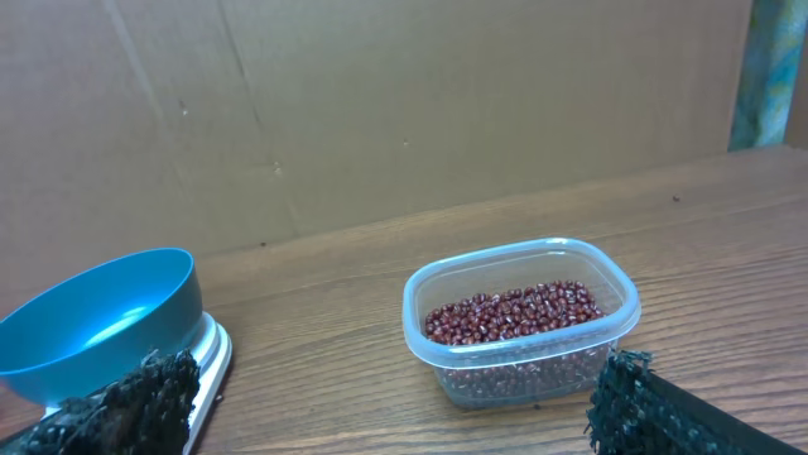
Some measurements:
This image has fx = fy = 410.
Could you tell me how far to the left or right the empty blue bowl at <94, 321> is from the fingers? No need to be exact. Reply in plain English.
Maybe 31 centimeters to the left.
Give the along-axis distance from the fingertip plane to the empty blue bowl at <94, 321>. No need to be exact. Reply in plain English.
I'd say 25 centimeters.
